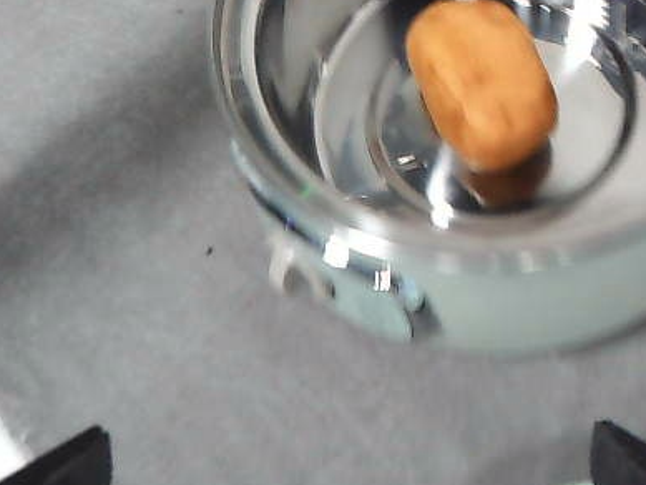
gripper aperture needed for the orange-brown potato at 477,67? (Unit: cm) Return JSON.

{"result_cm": 5.4}

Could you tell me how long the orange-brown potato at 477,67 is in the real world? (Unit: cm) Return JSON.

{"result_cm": 8.3}

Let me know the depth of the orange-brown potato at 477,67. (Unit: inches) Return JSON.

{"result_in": 13.0}

